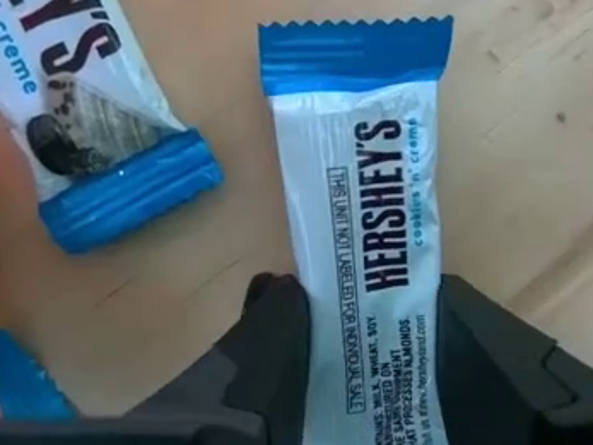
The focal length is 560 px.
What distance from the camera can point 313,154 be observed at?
0.306ft

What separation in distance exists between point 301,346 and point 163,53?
0.196 ft

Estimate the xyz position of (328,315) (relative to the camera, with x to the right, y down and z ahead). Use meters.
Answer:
(0.006, 0.016, 0.099)

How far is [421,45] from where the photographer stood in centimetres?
9.0

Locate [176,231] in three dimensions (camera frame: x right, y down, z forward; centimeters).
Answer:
(-2.3, 0.2, 10.9)

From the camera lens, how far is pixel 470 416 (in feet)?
0.25

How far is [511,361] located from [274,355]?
0.03 meters

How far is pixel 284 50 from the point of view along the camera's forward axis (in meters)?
0.09

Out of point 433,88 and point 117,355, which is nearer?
point 433,88

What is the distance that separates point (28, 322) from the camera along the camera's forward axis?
11.2 centimetres

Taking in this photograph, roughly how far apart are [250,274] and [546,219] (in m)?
0.06

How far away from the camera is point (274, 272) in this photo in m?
0.11

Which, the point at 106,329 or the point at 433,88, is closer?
the point at 433,88

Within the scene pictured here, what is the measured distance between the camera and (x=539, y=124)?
0.10 metres

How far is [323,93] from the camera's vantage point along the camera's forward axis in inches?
3.60

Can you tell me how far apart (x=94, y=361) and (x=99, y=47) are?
6.1 centimetres

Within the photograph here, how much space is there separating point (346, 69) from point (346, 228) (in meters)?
0.03

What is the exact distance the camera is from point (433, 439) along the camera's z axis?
106 mm

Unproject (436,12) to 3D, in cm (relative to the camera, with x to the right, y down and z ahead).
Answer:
(2.6, -3.9, 10.2)

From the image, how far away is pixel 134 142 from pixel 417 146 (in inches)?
1.97
